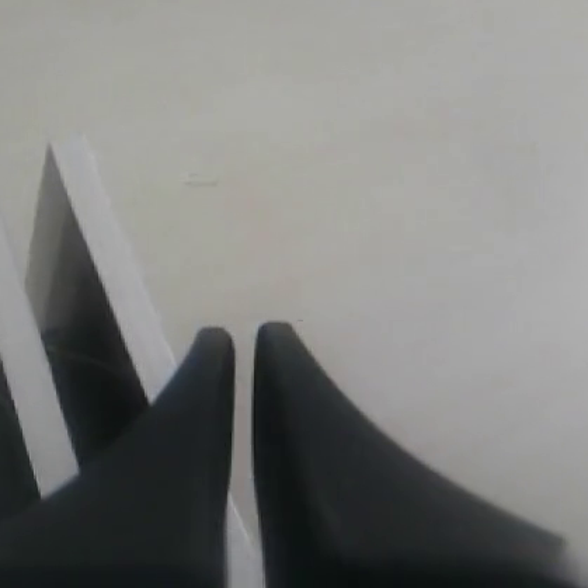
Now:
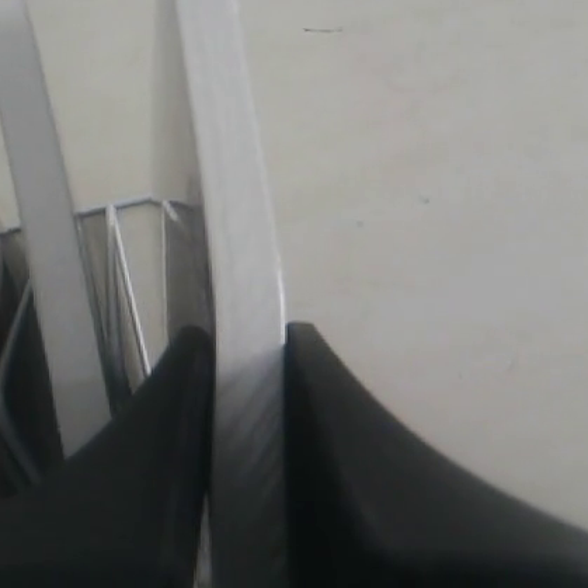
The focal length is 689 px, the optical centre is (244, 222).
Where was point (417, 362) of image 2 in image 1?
hidden
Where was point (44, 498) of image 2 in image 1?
on the gripper
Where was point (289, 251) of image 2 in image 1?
hidden
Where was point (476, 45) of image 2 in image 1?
[332, 187]
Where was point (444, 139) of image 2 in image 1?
[315, 264]
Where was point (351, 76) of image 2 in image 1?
[233, 215]
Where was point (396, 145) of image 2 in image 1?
[276, 270]
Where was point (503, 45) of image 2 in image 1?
[353, 186]
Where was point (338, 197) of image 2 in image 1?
[231, 317]
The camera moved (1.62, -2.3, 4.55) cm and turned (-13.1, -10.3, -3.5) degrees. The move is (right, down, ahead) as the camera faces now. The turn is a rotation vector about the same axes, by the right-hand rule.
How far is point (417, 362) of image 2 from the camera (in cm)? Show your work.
Same point in image 1: hidden, so can't triangulate
Estimated depth ~ 35.7 cm
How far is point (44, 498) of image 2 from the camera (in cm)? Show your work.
Same point in image 1: it moves with the camera, so can't triangulate
Estimated depth ~ 6.5 cm
